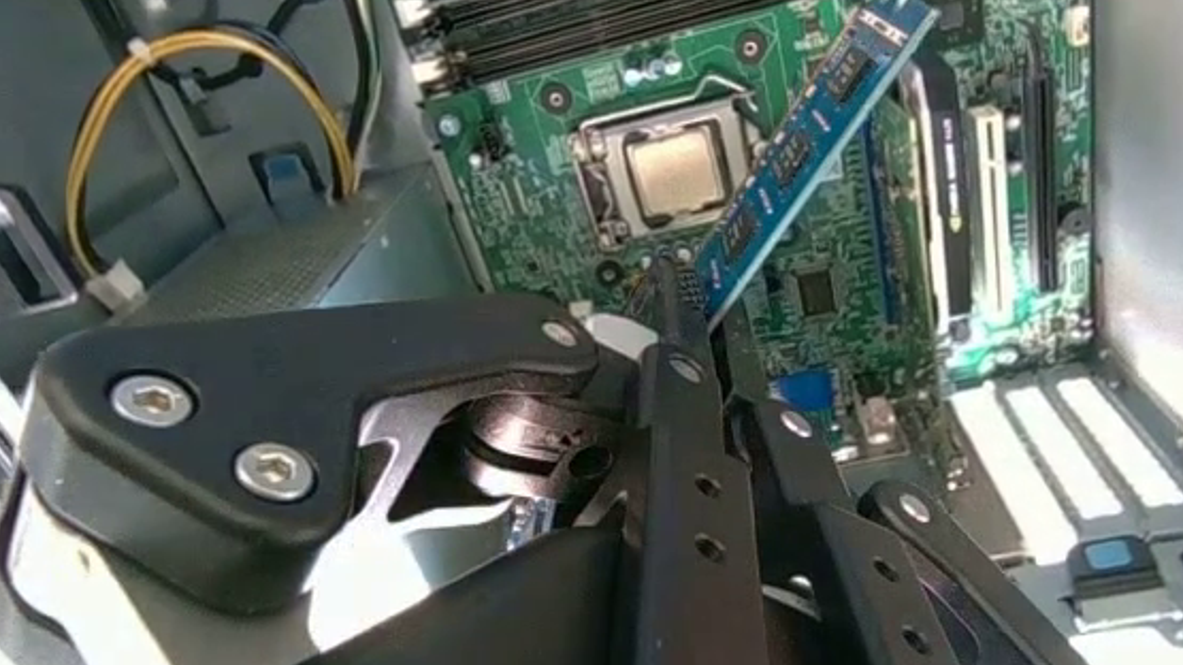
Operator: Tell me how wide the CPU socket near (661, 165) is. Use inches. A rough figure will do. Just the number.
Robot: 2
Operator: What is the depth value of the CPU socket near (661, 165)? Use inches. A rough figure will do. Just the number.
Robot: 13
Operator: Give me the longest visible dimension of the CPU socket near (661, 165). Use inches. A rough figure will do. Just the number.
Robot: 3
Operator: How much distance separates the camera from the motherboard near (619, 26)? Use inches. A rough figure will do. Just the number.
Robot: 12
